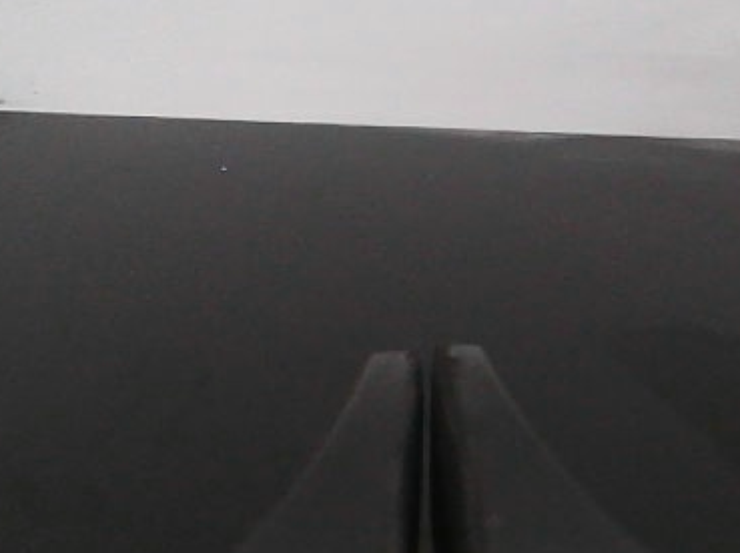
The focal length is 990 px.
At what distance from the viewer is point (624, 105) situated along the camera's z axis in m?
0.856

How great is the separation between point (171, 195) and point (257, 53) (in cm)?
20.0

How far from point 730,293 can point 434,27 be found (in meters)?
0.362

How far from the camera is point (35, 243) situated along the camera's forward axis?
629 mm

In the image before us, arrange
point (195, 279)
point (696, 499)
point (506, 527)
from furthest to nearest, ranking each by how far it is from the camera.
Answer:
point (195, 279) > point (696, 499) > point (506, 527)

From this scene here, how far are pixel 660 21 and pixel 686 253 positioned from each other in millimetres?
273

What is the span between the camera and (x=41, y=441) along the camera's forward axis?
449 millimetres

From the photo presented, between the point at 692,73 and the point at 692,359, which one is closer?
the point at 692,359

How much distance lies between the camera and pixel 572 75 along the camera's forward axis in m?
0.845

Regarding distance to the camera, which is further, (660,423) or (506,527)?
(660,423)

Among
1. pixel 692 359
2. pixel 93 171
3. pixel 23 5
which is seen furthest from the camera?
pixel 23 5

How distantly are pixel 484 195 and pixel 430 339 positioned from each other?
0.215 meters

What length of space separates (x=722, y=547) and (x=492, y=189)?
38.2 centimetres

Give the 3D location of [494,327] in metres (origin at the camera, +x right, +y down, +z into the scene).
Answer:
(0.069, 0.028, 0.549)

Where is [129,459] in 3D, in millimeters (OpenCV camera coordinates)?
(-102, 77, 438)

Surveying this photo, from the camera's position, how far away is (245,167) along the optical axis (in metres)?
0.755

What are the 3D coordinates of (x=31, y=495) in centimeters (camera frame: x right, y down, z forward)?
(-13.5, 8.7, 41.6)

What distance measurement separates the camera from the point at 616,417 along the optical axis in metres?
0.473

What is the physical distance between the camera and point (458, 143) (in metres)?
0.822

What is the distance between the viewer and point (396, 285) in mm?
590

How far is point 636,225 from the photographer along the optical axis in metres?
0.683

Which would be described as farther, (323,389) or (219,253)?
(219,253)

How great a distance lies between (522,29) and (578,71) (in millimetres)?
63
